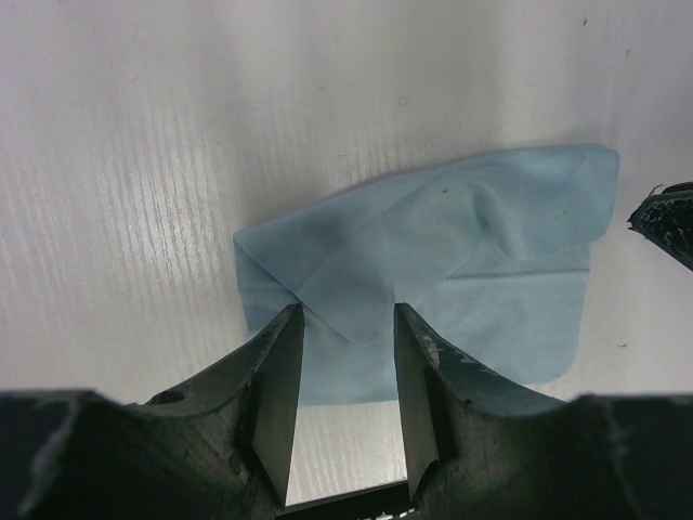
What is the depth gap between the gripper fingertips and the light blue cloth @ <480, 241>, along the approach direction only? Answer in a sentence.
In the gripper's forward direction, the gap from the tips to the light blue cloth @ <480, 241> measures 0.9 in.
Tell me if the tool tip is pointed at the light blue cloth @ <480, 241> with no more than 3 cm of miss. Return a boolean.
false
